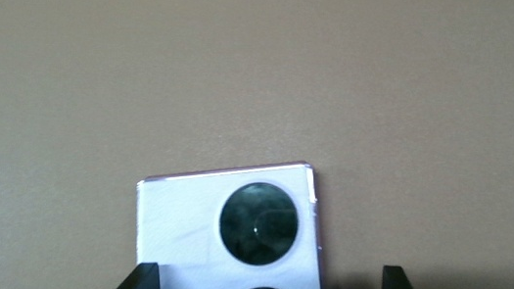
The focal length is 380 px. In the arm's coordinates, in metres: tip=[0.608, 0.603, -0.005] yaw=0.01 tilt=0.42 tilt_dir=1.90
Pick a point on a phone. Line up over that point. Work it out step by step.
Phone: pixel (230, 235)
Where the gripper would land: (274, 274)
Offset right in the image ≈ -0.015 m
Offset up in the image ≈ 0.016 m
Image right, in the arm's axes = (cos(yaw), sin(yaw)) = (cos(0.01), sin(0.01)) = (1.000, 0.010)
Image up, in the arm's axes = (-sin(yaw), cos(yaw)) = (-0.010, 1.000)
Move = offset right · image right + offset up · image up = -0.015 · (1.000, 0.010) + 0.016 · (-0.010, 1.000) = (-0.015, 0.016) m
Goal = tip + move = (0.608, 0.603) + (-0.015, 0.016) = (0.593, 0.619) m
Distance to move = √((-0.015)² + 0.016²) = 0.022 m
Already lined up (within 0.02 m)? 0.022 ≥ 0.02, so no
